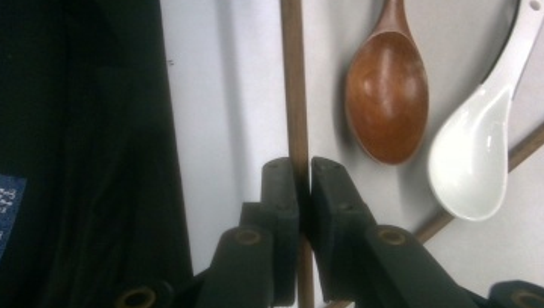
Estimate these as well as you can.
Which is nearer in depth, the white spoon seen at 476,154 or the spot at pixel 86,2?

white spoon seen at 476,154

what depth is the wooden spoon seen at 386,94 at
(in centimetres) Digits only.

15.1

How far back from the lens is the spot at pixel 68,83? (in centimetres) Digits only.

20.3

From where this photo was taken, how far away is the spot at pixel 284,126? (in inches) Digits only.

6.6

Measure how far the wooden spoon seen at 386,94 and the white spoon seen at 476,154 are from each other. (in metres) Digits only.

0.055

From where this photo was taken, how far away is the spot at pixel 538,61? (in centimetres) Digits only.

17.8

